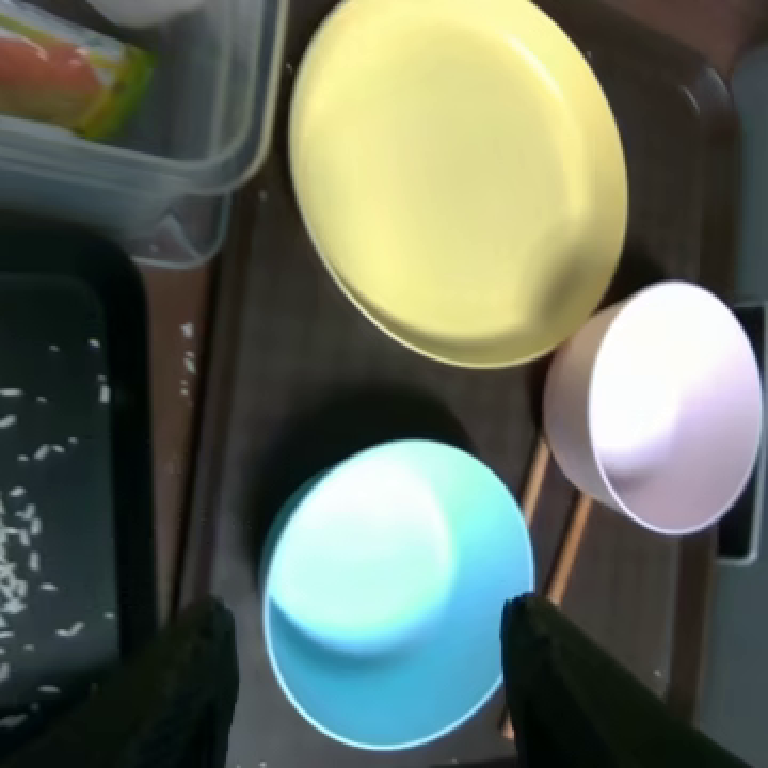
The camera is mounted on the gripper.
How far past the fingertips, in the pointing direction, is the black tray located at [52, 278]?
18 cm
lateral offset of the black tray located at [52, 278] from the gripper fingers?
left by 12 cm
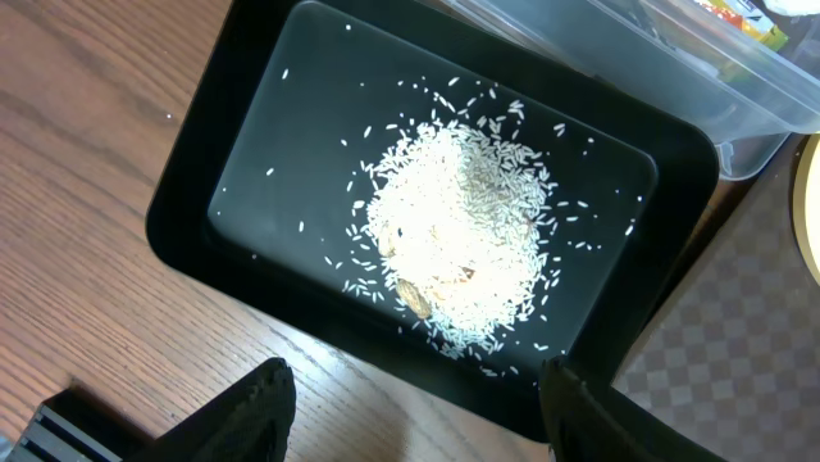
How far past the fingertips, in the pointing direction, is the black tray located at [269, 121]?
19 cm
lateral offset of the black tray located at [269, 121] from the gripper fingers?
left by 9 cm
